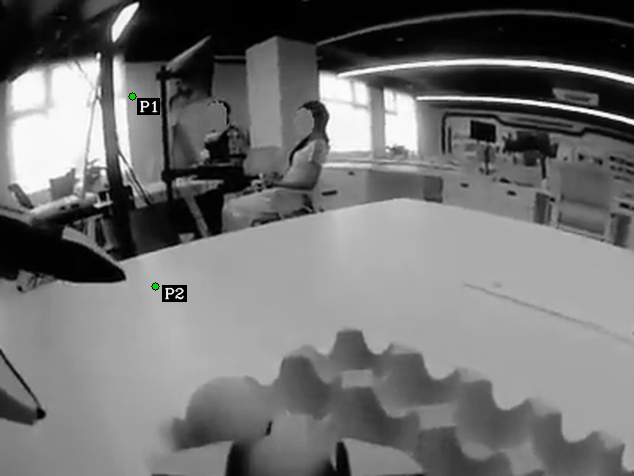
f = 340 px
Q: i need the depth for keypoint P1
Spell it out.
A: Three hundred eighty centimetres
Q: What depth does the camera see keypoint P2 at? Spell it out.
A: Thirty-nine centimetres
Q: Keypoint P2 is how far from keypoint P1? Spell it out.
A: Four hundred sixty-one centimetres
